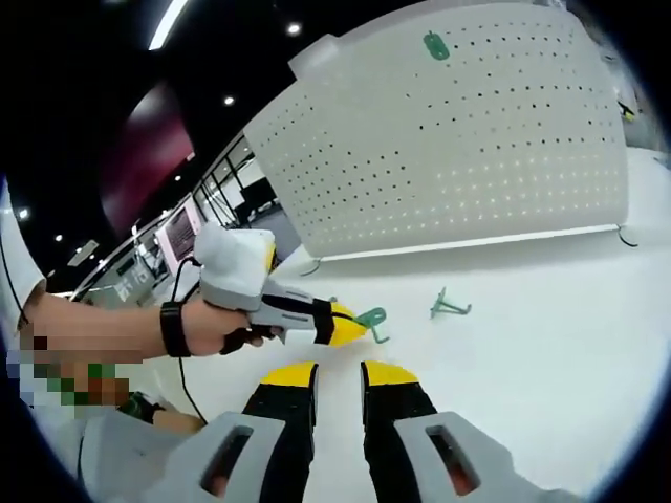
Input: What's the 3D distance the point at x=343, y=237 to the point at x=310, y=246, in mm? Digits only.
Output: 103
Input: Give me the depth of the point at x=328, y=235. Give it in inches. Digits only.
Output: 18.9
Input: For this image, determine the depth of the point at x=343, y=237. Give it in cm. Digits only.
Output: 46.2
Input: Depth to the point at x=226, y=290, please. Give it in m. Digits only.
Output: 0.175
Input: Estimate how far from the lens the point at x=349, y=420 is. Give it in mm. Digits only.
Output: 177
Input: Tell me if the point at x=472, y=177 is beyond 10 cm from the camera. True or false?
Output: True.
